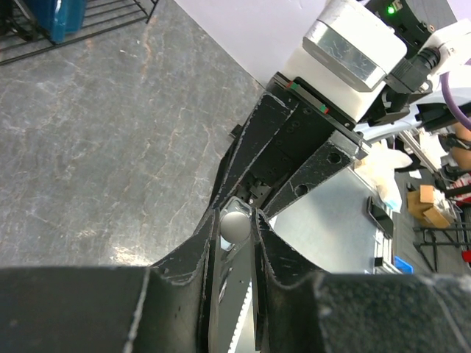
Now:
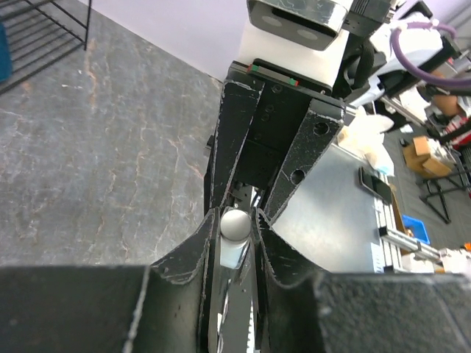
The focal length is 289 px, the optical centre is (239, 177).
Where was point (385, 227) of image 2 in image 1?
[381, 258]
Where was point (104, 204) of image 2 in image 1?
[134, 168]
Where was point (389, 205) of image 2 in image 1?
[389, 240]
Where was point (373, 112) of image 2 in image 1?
[393, 148]
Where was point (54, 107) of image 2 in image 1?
[109, 68]
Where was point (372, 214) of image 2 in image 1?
[371, 243]
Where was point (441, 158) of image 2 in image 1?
[443, 210]
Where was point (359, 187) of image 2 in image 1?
[365, 215]
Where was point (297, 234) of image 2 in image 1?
[300, 244]
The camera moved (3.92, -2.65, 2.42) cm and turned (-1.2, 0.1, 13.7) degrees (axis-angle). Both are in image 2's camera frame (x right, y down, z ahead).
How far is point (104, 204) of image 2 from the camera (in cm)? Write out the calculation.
In image 1: (134, 168)
Lens distortion: small
Without the rotation = (134, 168) rotated by (1.2, -0.1, -13.7) degrees = (134, 187)
Parallax in x = 134 - 104 = 30 px
Pixels from centre = 134 - 239 = -105 px
Depth = (focal length * move right - pixels from centre * move ahead) / parallax = (289 * 3.92 - (-105) * 2.42) / 30 = (1132.88 - (-254.1)) / 30 = 1386.98 / 30 = 46.2 cm
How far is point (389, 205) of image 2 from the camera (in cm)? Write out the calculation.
In image 1: (389, 240)
Lens distortion: small
Without the rotation = (389, 240) rotated by (1.2, -0.1, -13.7) degrees = (398, 197)
Parallax in x = 398 - 389 = 9 px, too small to triangulate
Depth by eye ~ 89.9 cm
